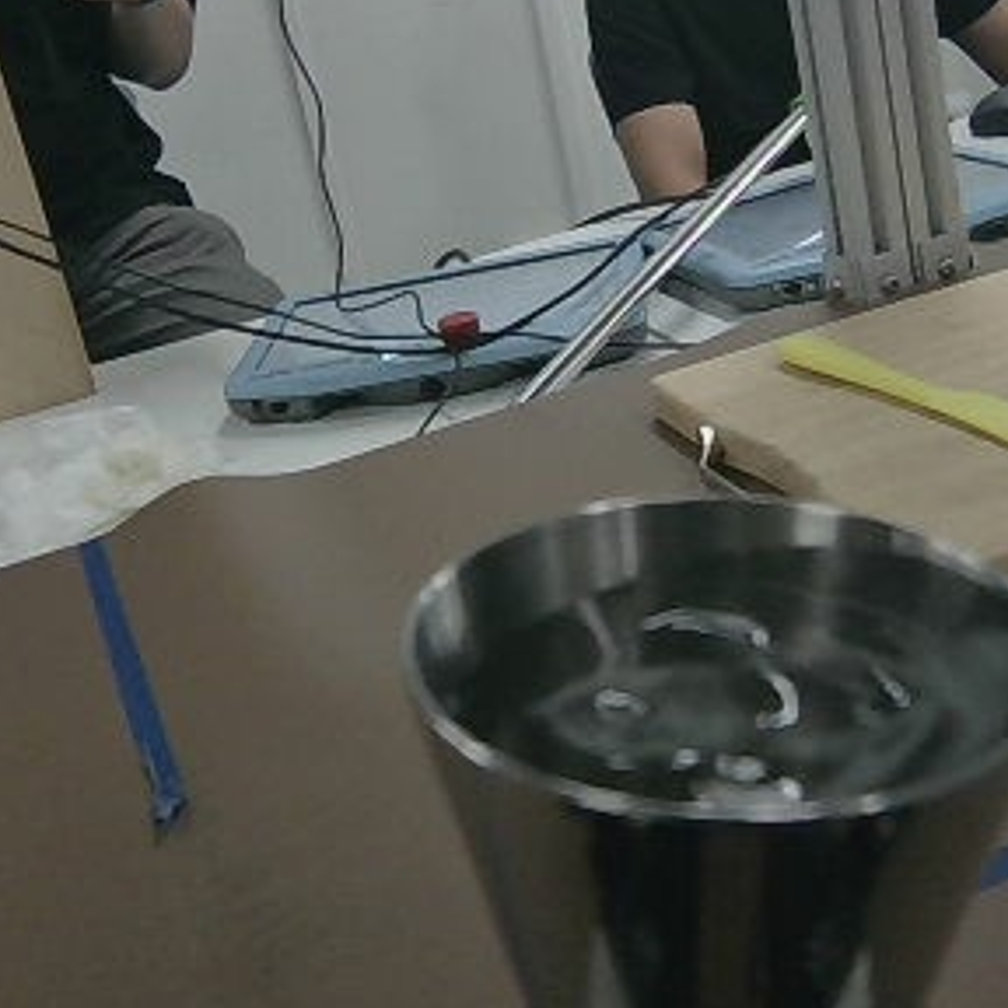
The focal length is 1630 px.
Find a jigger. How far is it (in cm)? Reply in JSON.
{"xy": [733, 729], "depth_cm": 13.8}
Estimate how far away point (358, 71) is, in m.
2.626
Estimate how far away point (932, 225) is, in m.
0.779
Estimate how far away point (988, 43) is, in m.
1.984
